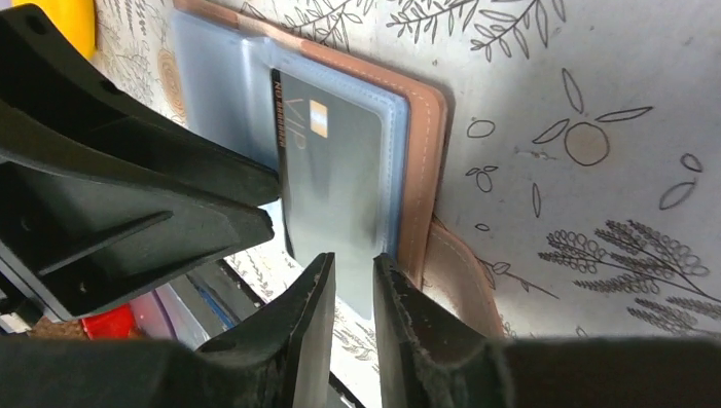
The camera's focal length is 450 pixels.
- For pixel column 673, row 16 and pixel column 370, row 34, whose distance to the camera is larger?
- pixel column 370, row 34
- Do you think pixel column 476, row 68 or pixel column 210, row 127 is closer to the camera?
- pixel column 476, row 68
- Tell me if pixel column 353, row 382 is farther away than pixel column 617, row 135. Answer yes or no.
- yes
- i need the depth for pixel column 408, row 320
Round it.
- 9 cm
